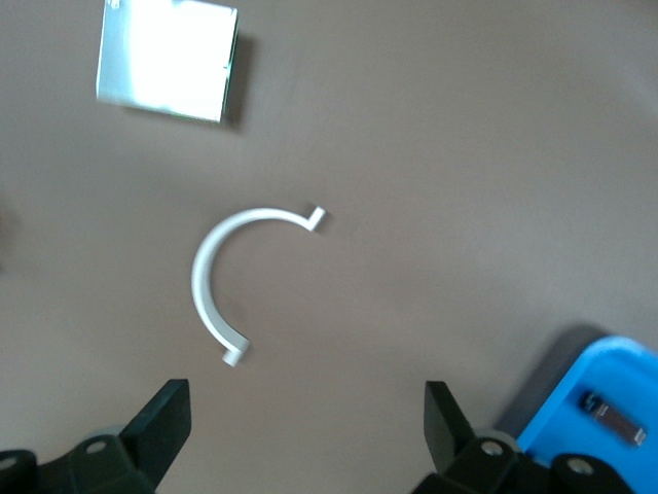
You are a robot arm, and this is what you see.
[request] From the camera, how far is the surface at x=399, y=438 (centimetres)?
[reply] 46.2 centimeters
[request] Using depth, how far is the white arc bracket near x=202, y=277 from the surface at x=218, y=162 (centimetres)?
[reply] 12.6 centimeters
[request] The surface at x=503, y=132 — depth (centimetres)?
[reply] 40.7 centimeters
[request] How far do you reckon the metal plate near x=168, y=57 is from the surface at x=34, y=64 (centimetres)?
[reply] 17.3 centimeters
[request] What's the camera depth reading for the white arc bracket near x=202, y=277 (centimetres)?
[reply] 43.2 centimeters
[request] is the surface at x=618, y=357 closer than 60 centimeters to the camera
(Y/N)
[reply] Y
